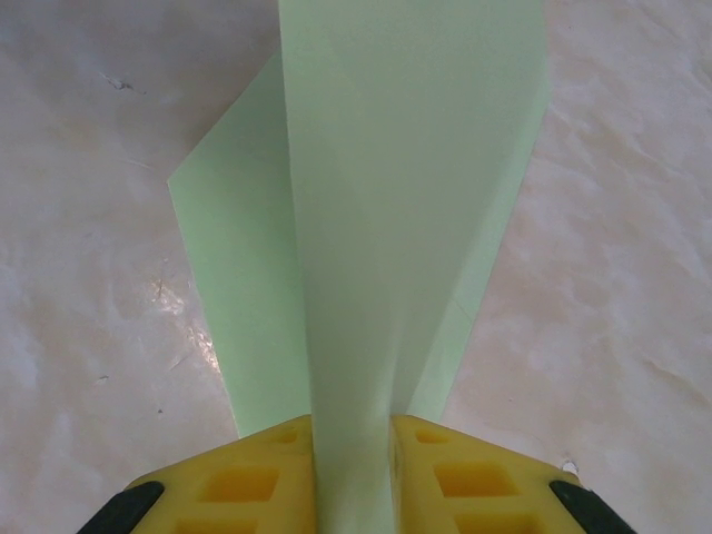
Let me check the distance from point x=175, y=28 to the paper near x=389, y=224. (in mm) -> around 105 mm
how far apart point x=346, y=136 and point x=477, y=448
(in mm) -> around 105 mm
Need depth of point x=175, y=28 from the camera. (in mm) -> around 152 mm
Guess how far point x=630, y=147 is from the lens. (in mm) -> around 164 mm
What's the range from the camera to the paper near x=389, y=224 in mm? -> around 133 mm
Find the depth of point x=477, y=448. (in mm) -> around 74 mm
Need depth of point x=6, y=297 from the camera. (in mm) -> around 111 mm
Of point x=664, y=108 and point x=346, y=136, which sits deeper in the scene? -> point x=664, y=108
